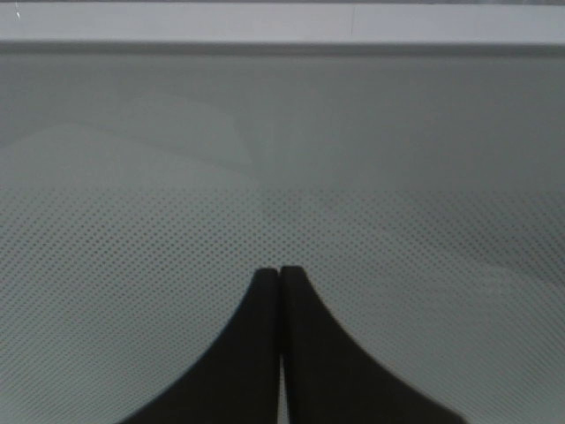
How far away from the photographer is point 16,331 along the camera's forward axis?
278mm

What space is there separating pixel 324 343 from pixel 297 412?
0.068 feet

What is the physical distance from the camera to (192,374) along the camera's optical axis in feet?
0.24

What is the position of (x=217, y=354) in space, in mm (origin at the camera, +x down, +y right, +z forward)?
(29, -11, 78)

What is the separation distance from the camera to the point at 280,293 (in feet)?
0.33

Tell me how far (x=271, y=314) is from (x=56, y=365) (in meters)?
0.26

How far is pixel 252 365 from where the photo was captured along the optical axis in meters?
0.07

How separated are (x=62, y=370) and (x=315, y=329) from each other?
274 mm

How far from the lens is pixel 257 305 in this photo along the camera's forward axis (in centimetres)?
9.6

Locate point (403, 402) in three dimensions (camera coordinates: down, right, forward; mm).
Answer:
(29, 17, 61)

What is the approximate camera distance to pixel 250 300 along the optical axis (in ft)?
0.32

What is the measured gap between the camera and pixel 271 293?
10.1cm

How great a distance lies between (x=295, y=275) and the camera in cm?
11.3

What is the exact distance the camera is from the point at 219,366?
74mm

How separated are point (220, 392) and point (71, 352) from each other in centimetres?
26.5

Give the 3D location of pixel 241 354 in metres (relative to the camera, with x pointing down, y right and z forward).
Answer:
(0.029, -0.007, 0.078)
